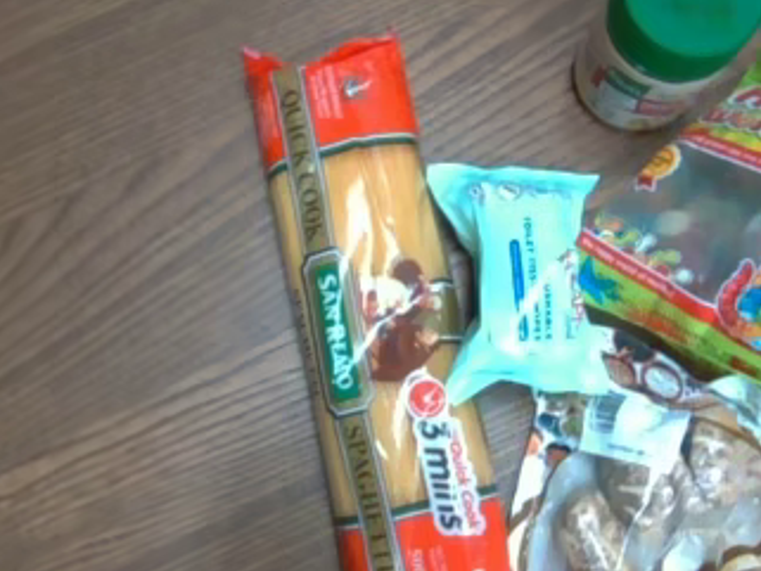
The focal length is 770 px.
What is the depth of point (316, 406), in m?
0.383
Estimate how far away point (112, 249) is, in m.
0.413
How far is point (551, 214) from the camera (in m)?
0.369
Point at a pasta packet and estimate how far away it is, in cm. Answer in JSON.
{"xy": [418, 510], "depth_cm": 35.6}
